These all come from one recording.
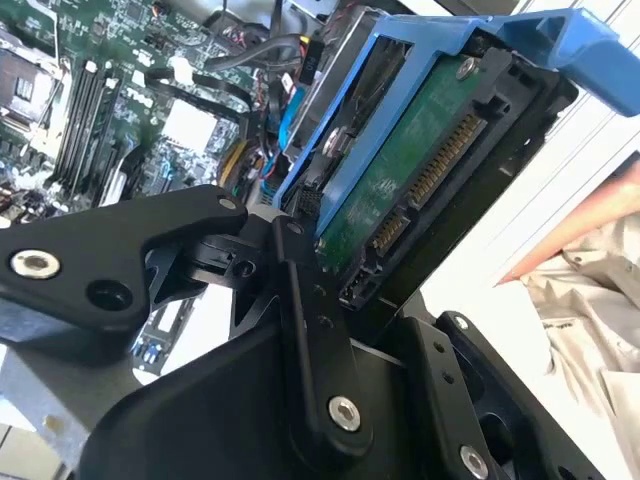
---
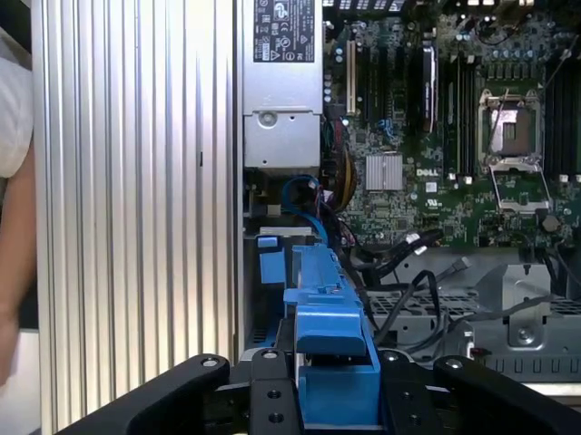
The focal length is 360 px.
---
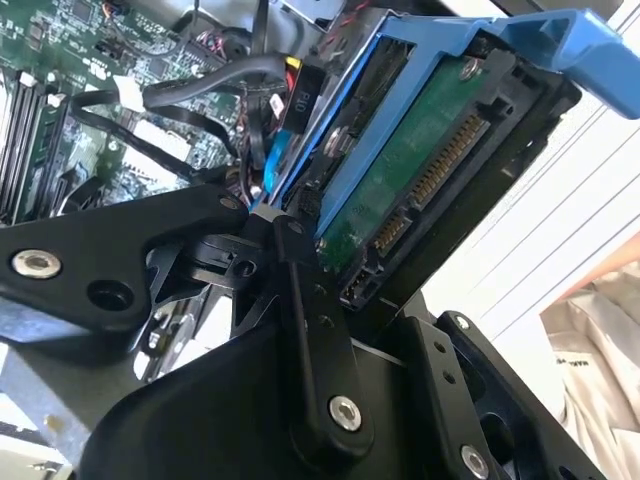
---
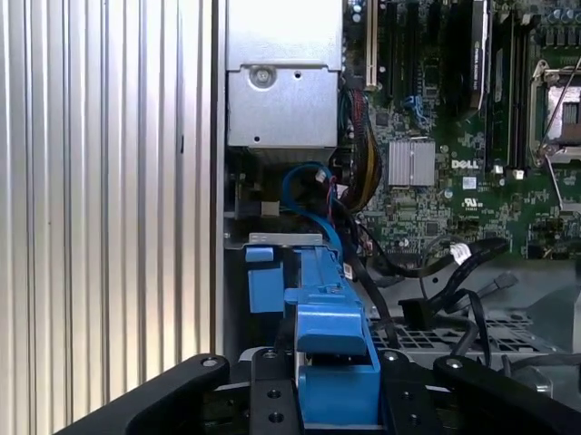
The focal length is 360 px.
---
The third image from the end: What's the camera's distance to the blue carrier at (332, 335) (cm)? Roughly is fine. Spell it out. Eleven centimetres.
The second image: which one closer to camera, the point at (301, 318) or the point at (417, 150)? The point at (301, 318).
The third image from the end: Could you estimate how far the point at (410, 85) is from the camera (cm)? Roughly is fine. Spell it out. Forty-three centimetres.
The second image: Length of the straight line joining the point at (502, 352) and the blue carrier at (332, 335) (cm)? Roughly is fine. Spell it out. Thirty-five centimetres.
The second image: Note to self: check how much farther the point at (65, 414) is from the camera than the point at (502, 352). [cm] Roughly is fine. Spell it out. Twelve centimetres.
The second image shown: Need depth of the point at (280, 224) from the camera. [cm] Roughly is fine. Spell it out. Thirty-six centimetres.
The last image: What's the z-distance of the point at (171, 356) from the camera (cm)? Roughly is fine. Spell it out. Thirty-eight centimetres.
